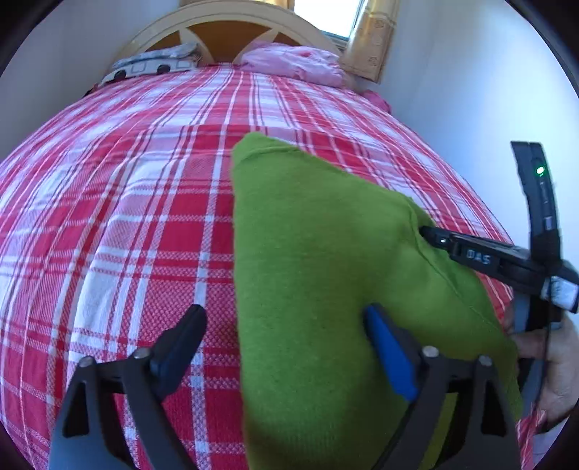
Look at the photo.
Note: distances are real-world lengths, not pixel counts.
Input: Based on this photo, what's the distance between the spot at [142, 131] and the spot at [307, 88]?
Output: Roughly 0.71 meters
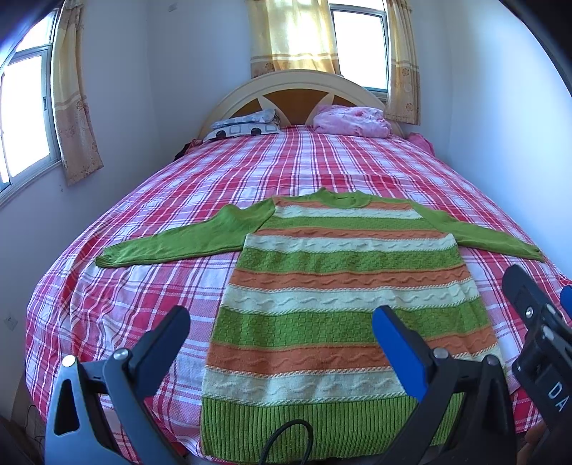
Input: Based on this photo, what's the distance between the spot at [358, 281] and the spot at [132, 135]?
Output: Roughly 2.02 meters
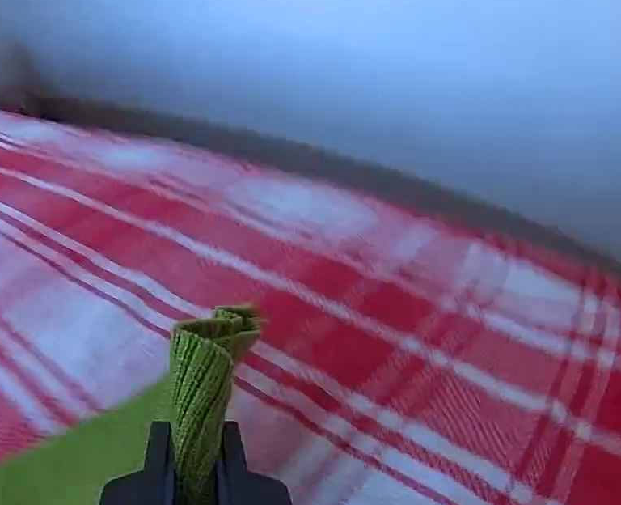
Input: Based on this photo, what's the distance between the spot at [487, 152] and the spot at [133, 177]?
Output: Roughly 0.74 meters
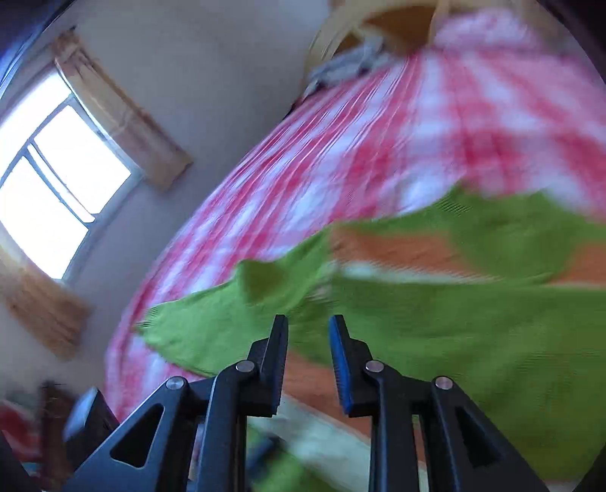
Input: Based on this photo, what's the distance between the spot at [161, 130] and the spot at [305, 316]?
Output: Roughly 1.57 meters
